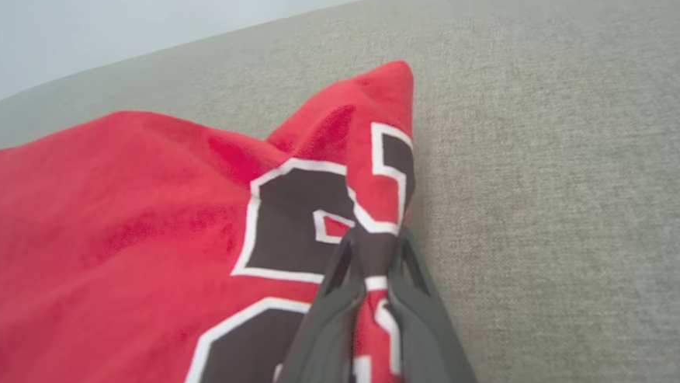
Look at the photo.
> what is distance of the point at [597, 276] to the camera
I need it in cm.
9.4 cm
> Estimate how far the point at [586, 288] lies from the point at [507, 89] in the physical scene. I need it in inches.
3.9 in
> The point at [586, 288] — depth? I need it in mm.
93 mm
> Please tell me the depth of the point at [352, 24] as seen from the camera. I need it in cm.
27.9 cm
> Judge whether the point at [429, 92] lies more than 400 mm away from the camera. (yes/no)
no
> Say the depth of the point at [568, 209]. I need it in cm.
11.1 cm
